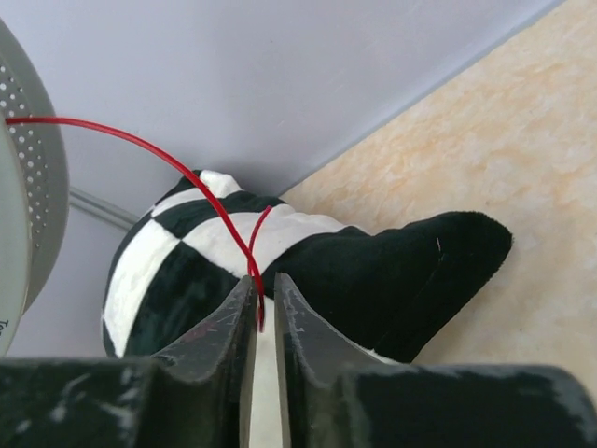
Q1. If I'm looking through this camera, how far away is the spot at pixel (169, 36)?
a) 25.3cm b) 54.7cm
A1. b) 54.7cm

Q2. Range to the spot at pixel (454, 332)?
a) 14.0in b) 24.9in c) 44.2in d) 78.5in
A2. a) 14.0in

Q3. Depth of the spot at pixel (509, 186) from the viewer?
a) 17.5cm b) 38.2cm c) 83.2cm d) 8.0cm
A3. b) 38.2cm

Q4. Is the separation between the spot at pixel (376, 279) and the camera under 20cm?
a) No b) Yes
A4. a) No

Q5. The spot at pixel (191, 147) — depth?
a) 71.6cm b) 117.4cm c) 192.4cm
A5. a) 71.6cm

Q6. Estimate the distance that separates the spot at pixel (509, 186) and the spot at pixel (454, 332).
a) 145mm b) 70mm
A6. a) 145mm

